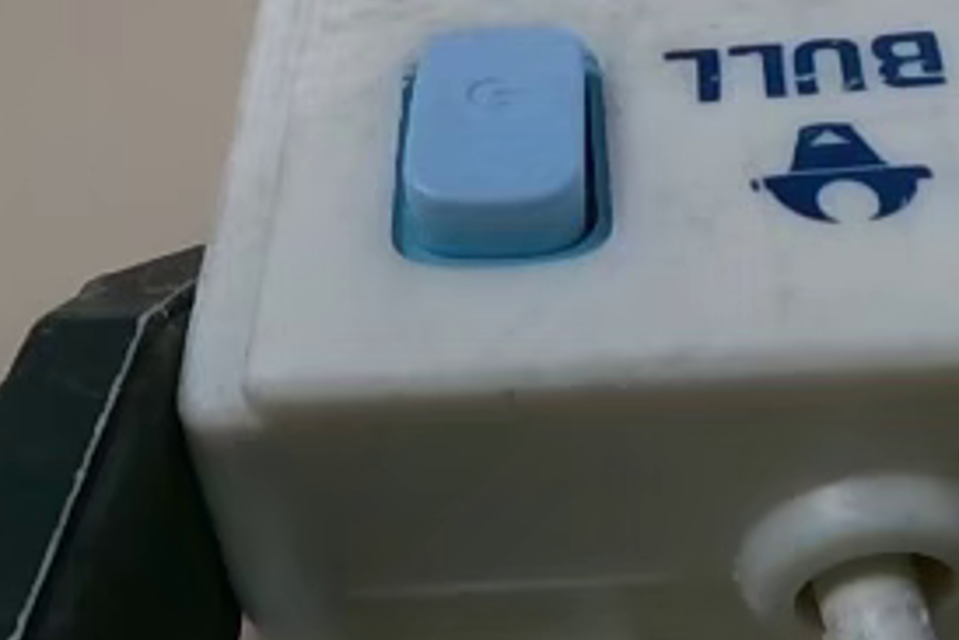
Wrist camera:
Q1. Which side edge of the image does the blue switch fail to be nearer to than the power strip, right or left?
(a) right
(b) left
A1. a

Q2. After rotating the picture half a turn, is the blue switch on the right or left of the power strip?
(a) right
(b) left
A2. a

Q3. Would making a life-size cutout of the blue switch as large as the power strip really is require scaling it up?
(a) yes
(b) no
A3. a

